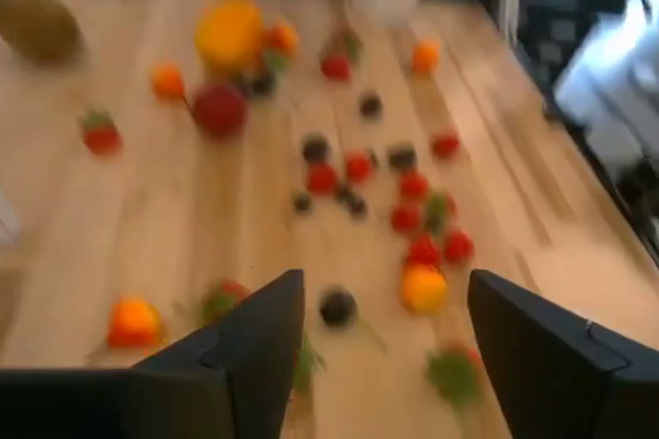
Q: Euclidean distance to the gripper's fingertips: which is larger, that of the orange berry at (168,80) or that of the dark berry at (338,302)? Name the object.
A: The orange berry
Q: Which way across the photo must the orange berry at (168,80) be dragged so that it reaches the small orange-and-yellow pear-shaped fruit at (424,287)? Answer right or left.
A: Right
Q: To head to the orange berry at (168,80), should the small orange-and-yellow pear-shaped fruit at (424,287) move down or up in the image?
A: Up
